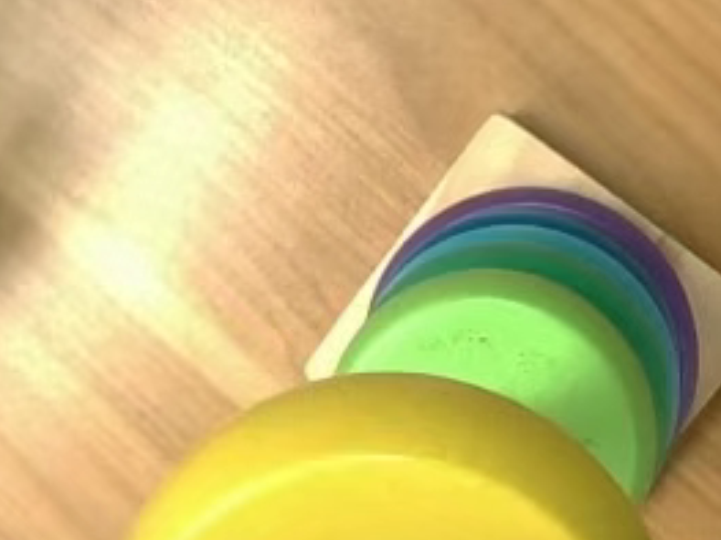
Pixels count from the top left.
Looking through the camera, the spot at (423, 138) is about twenty-eight centimetres away.
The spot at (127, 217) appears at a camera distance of thirty centimetres.
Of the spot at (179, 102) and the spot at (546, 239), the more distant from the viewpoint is the spot at (179, 102).
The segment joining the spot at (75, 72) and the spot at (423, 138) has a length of ten centimetres.
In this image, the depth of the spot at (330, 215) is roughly twenty-nine centimetres.
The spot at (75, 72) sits thirty centimetres from the camera.
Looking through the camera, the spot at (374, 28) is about twenty-eight centimetres away.
